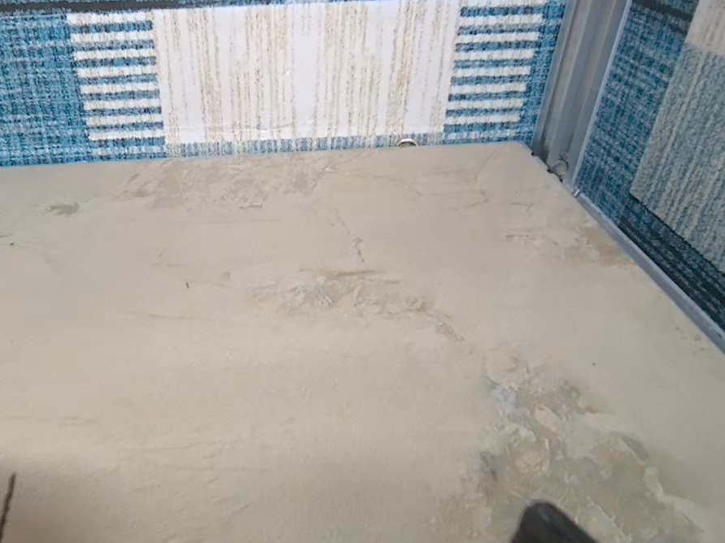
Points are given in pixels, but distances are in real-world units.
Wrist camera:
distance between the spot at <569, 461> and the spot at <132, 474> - 7.4 in.
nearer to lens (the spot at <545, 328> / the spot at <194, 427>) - The spot at <194, 427>.
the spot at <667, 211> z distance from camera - 17.8 in.
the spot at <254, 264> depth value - 13.5 in.
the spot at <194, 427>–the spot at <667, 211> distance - 14.7 in.
